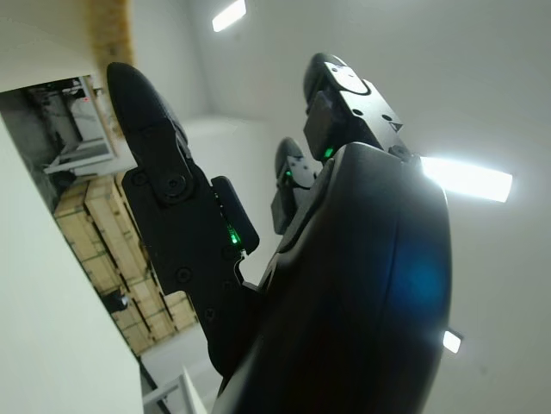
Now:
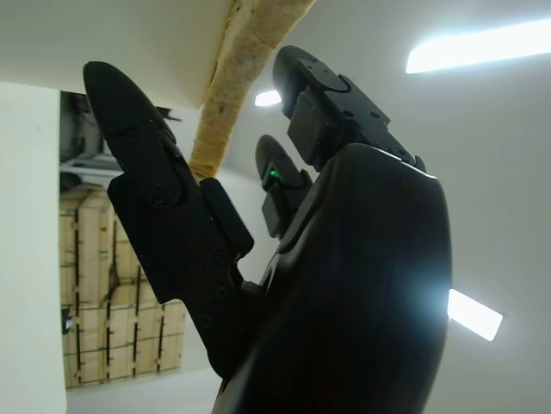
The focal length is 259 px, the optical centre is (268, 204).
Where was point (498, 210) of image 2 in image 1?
[496, 67]
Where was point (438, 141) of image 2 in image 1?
[421, 8]
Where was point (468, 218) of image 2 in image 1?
[467, 86]
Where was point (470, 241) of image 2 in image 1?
[472, 110]
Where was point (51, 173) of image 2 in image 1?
[23, 183]
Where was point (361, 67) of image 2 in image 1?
out of view
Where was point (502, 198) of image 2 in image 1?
[499, 53]
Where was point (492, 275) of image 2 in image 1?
[499, 138]
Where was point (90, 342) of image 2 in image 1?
[150, 308]
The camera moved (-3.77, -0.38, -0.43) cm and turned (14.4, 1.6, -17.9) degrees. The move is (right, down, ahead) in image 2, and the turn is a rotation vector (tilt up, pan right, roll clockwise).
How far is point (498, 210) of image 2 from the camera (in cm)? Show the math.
In image 1: (496, 67)
Lens distortion: too large to triangulate
Estimated depth ≈ 150.1 cm
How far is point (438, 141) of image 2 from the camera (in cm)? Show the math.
In image 1: (421, 8)
Lens distortion: small
Without the rotation = (421, 8) rotated by (-14.4, -1.6, 17.9) degrees = (431, 142)
Parallax in x = 431 - 438 = -7 px, too small to triangulate
Estimated depth ≈ 183.5 cm
